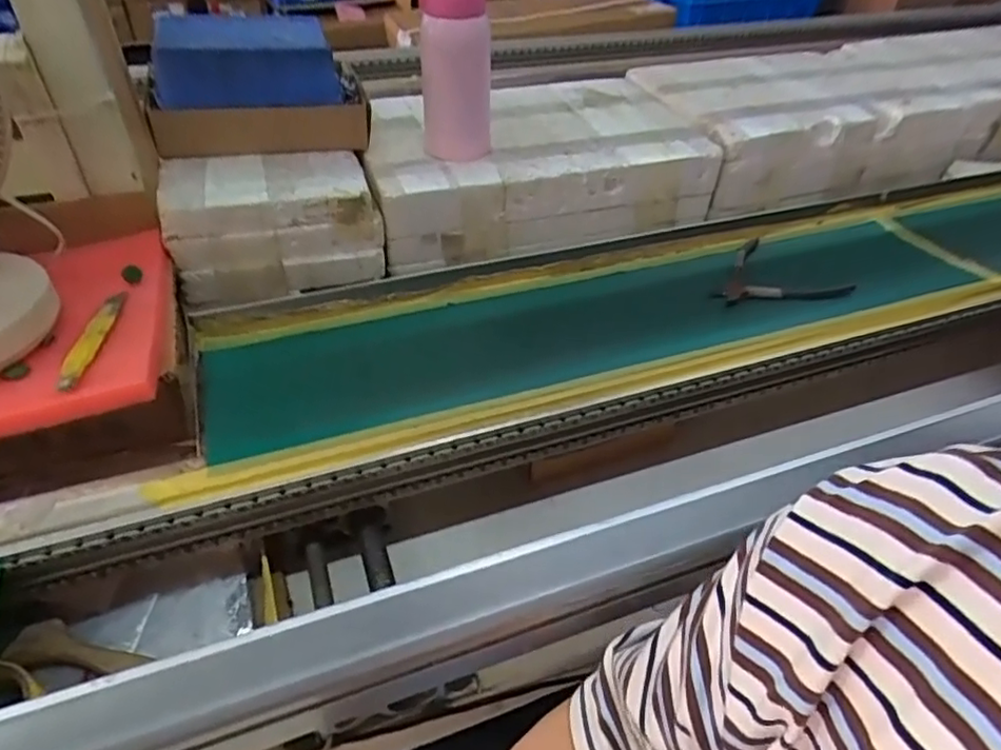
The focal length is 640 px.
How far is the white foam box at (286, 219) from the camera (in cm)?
71.4
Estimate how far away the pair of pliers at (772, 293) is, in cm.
68.2
